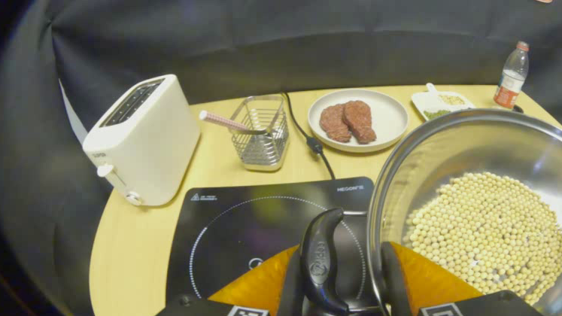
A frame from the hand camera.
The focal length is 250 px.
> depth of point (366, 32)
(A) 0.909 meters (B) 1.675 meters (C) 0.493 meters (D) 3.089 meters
C
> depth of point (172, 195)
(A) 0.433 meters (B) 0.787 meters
A
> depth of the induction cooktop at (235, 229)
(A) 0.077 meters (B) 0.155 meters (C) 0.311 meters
C
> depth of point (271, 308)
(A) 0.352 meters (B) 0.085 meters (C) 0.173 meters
B
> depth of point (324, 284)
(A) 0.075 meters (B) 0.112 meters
B
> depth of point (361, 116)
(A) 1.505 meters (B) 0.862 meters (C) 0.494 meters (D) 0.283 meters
C
